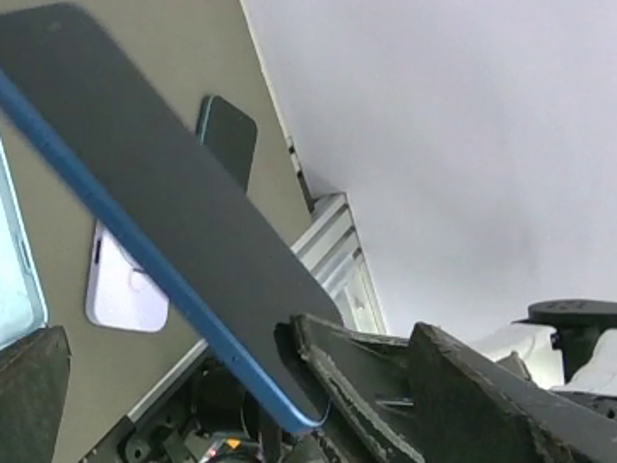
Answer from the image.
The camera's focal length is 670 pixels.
Relative to my fingers, the blue phone @ (64, 82) is on my left.
The TCP must translate sideways to align with the white phone @ (125, 301), by 3.3in to the left.
The fingertips would draw level with the blue phone @ (64, 82) after a forward move of 2.8in.
In the pointing direction, the distance still to close between the jaws and the white phone @ (125, 301) is 8.6in.
